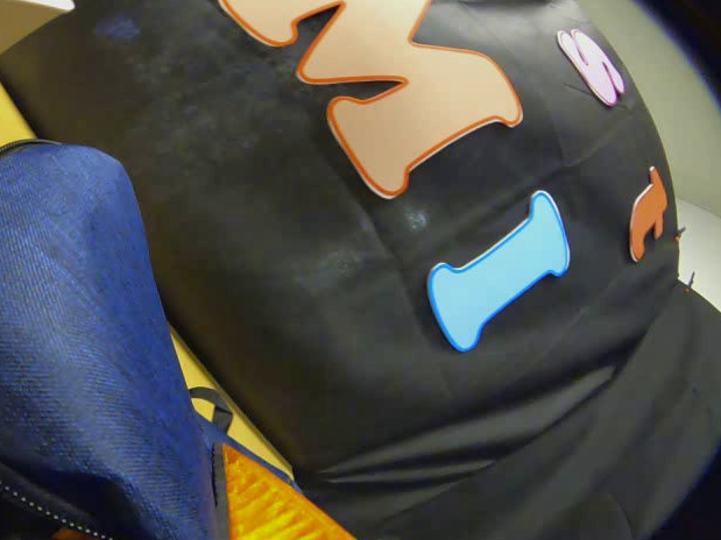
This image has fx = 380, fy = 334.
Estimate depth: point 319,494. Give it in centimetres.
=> 55.5
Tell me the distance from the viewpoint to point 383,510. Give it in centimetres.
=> 61.3
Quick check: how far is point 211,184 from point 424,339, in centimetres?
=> 35.8
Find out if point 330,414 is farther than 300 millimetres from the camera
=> yep
